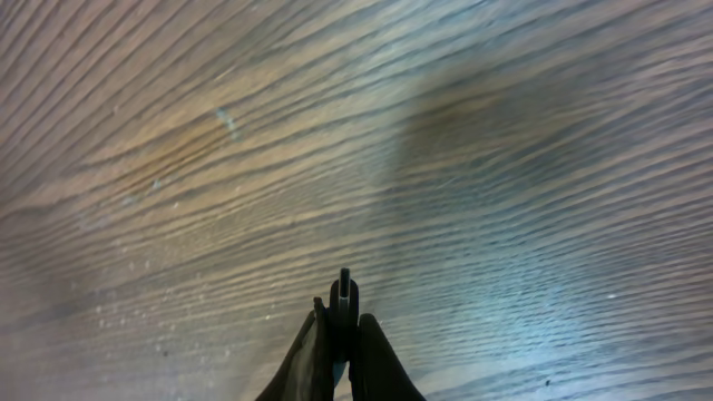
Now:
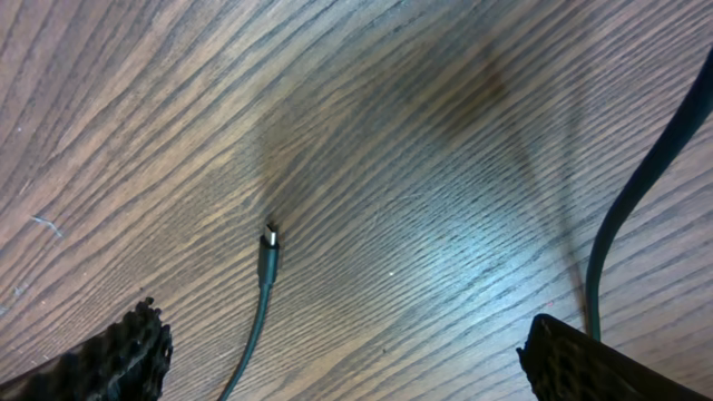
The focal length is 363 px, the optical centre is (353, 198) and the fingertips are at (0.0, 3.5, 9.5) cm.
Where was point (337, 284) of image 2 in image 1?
[534, 288]
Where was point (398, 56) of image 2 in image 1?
out of view
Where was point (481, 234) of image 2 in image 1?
out of view
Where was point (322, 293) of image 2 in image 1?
[510, 293]
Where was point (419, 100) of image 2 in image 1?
out of view
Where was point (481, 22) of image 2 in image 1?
out of view
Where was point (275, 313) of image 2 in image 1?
[439, 298]
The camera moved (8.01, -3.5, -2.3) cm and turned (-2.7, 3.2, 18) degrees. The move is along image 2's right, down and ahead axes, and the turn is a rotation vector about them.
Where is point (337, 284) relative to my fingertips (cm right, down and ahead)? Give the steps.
Same point in image 1: (534, 288)
Lens distortion: small
With the camera's turn undone = (534, 288) rotated by (2.7, -3.2, -18) degrees = (524, 213)
Parallax in x = 524 − 337 = 187 px
Pixels from centre = 524 − 353 = 171 px
Depth = (focal length × move right − pixels from centre × move ahead) / parallax = (363 × 8.01 − 171 × (-2.3)) / 187 = (2907.63 − (-393.3)) / 187 = 3300.93 / 187 = 17.7 cm
Right of the camera = (x − centre x) × depth / focal length = (337 − 353) × 17.7 / 363 = -0.8 cm
Down from the camera = (y − centre y) × depth / focal length = (284 − 198) × 17.7 / 363 = 4.2 cm
Offset = (right, down, depth) − fingertips = (-0.8, 4.2, 17.7) − (0.0, 3.5, 9.5) = (-0.8, 0.7, 8.2) cm
Between the fingers? no
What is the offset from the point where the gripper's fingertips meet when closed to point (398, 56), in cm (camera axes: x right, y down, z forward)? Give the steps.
Same point in image 1: out of view, so can't triangulate
Depth by eye ≈ 13.0 cm
Right of the camera = (x − centre x) × depth / focal length = (398 − 353) × 13.0 / 363 = 1.6 cm
Down from the camera = (y − centre y) × depth / focal length = (56 − 198) × 13.0 / 363 = -5.1 cm
Offset = (right, down, depth) − fingertips = (1.6, -5.1, 13.0) − (0.0, 3.5, 9.5) = (1.6, -8.6, 3.5) cm
Between the fingers? no
